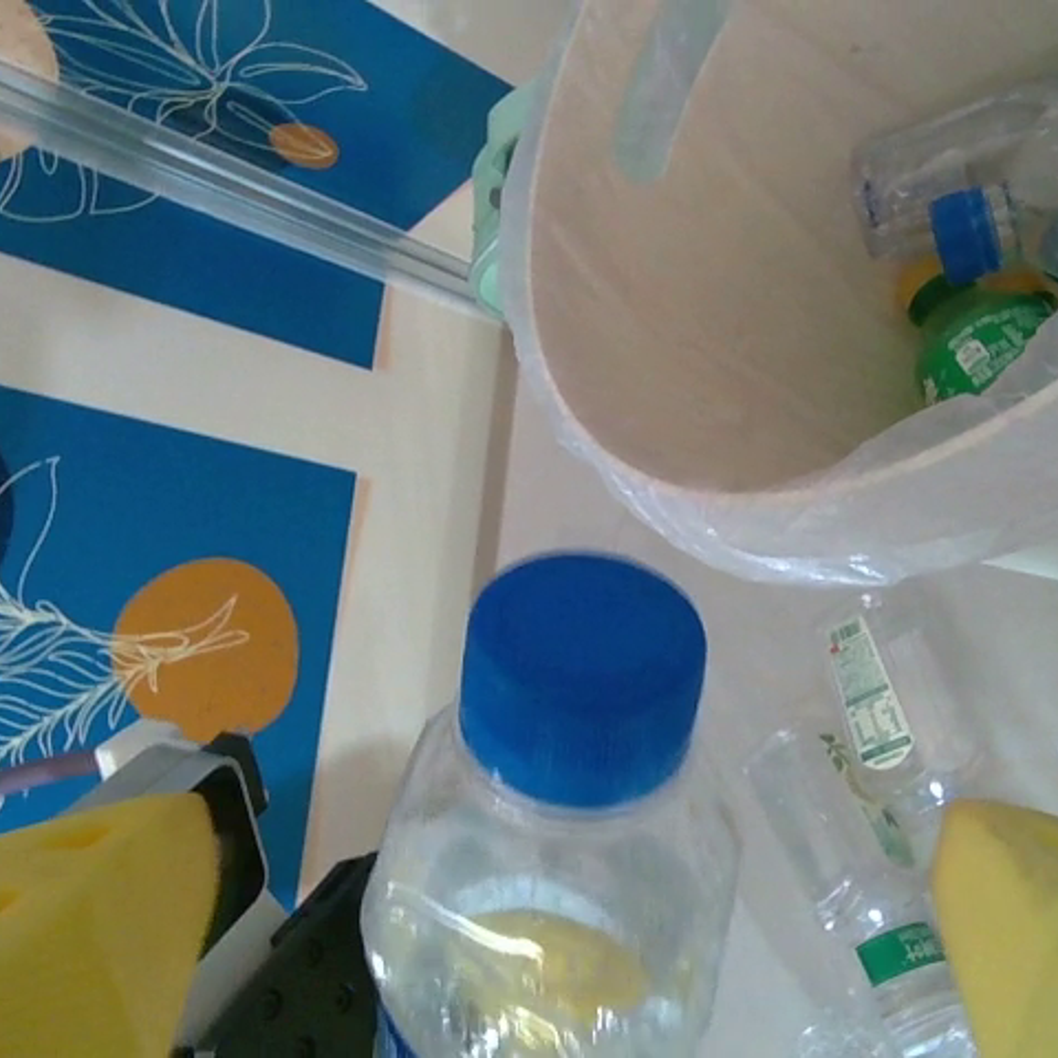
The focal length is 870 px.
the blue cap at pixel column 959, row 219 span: 3.2 centimetres
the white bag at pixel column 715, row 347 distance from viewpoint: 34.2 centimetres
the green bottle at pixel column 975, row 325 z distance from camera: 35.0 centimetres
